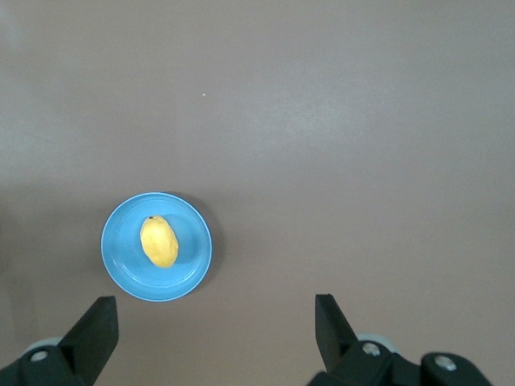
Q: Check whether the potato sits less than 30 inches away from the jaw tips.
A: Yep
